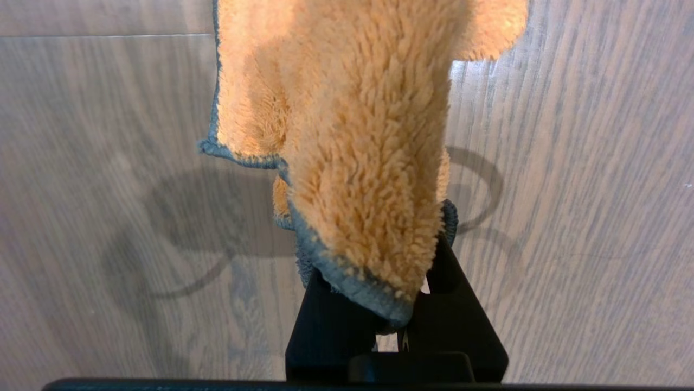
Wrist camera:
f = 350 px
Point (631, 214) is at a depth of 8 inches.
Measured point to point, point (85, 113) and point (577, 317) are 13 inches apart.
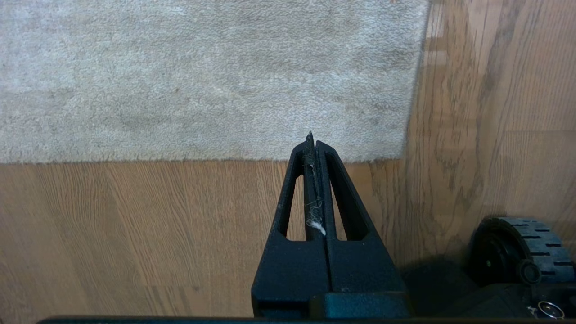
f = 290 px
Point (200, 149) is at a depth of 18 inches.
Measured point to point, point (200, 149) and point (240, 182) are 3 inches apart.
